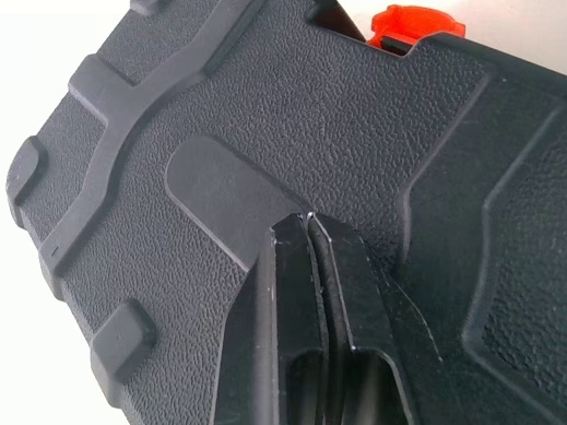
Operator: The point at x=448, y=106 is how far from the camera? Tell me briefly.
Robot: In camera coordinates, the point at x=448, y=106 has a depth of 10.5 centimetres.
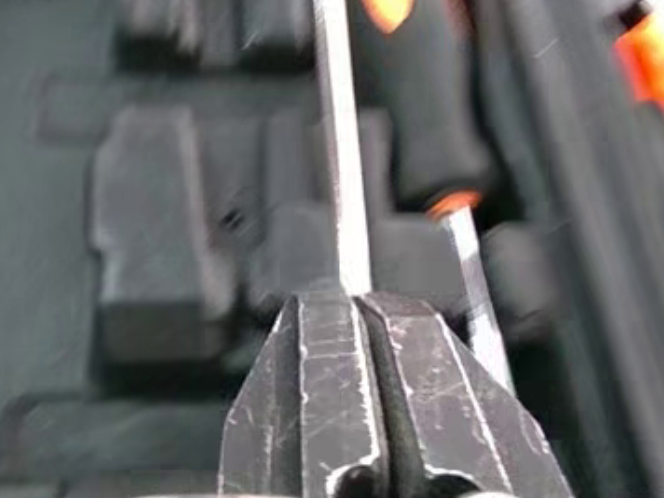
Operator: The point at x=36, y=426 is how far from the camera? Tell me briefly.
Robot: In camera coordinates, the point at x=36, y=426 has a depth of 12.4 centimetres.
